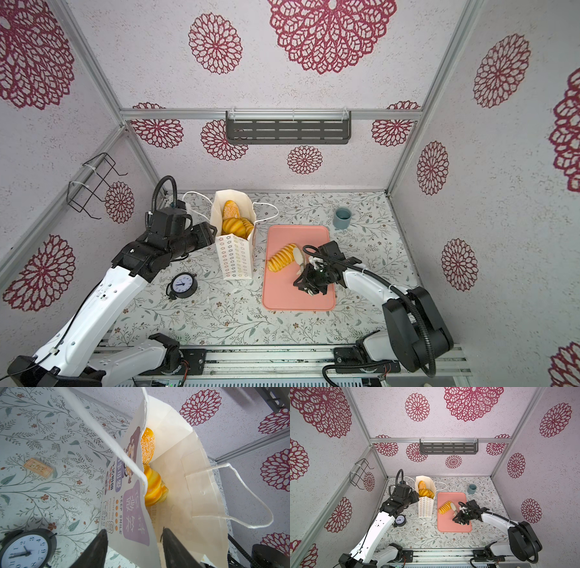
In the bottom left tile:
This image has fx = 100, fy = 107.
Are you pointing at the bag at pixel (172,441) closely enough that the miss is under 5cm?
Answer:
No
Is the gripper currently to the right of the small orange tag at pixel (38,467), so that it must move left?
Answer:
Yes
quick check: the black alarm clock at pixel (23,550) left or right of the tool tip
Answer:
Left
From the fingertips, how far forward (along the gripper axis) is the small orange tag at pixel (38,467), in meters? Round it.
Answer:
Approximately 0.20m
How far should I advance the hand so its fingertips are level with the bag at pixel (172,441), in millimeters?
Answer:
Approximately 164mm
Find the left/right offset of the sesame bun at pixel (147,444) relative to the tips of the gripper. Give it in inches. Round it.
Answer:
1in to the right
